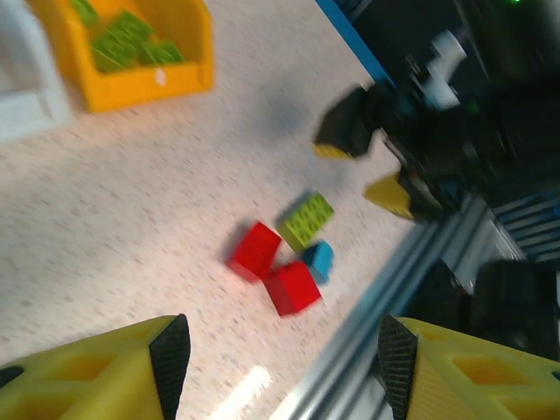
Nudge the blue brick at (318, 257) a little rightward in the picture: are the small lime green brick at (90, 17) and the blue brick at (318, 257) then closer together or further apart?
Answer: further apart
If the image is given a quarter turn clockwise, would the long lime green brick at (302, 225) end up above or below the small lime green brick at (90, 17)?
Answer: below
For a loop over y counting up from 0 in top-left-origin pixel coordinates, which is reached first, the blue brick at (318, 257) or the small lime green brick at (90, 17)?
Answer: the small lime green brick
